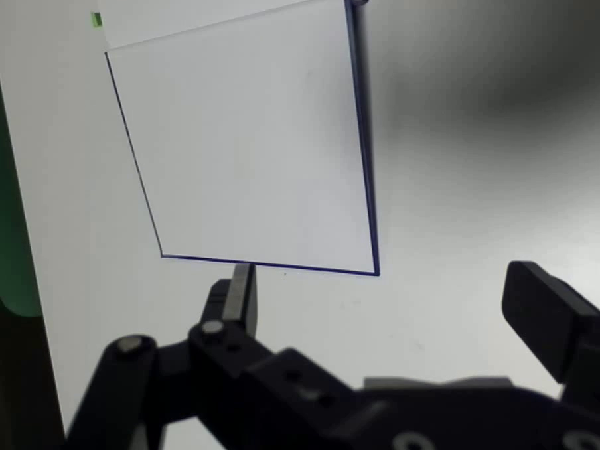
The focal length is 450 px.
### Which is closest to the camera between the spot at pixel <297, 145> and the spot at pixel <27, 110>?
The spot at pixel <297, 145>.

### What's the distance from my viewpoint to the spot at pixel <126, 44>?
Roughly 42.4 centimetres.

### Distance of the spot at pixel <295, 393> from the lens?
Roughly 8.6 centimetres.

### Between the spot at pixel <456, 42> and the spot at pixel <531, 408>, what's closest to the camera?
The spot at pixel <531, 408>.

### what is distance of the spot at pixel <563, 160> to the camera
Roughly 28.1 centimetres.

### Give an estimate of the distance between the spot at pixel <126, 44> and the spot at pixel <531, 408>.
Roughly 44.6 centimetres.

